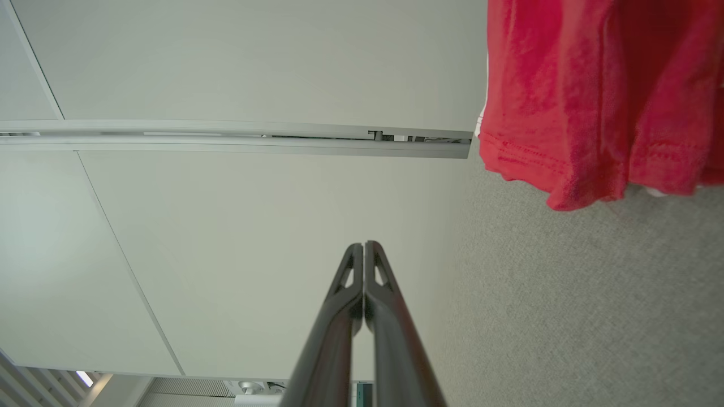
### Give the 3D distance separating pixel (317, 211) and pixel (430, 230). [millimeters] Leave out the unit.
317

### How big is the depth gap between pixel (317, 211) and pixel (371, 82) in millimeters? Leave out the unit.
144

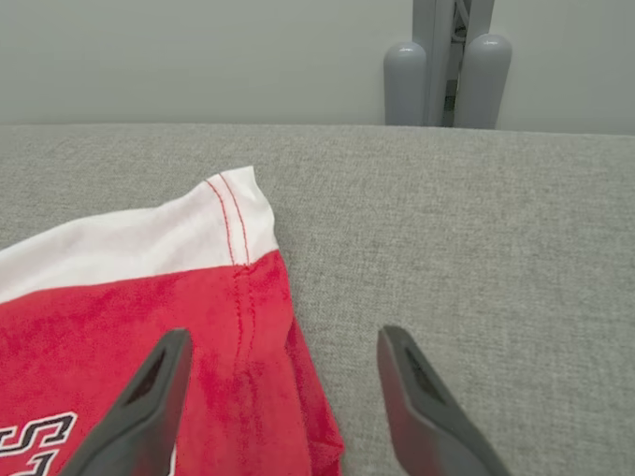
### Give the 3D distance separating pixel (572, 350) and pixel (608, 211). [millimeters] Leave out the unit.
62

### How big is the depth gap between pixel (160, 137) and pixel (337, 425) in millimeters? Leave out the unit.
121

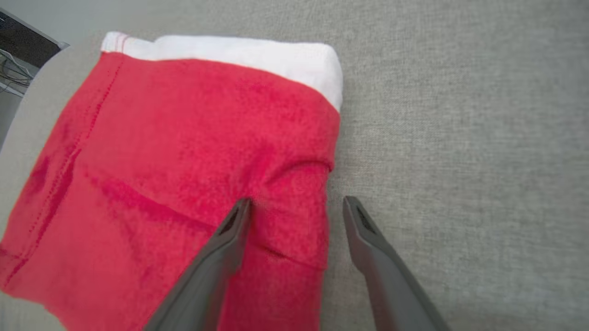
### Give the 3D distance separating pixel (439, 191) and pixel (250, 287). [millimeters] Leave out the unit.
91

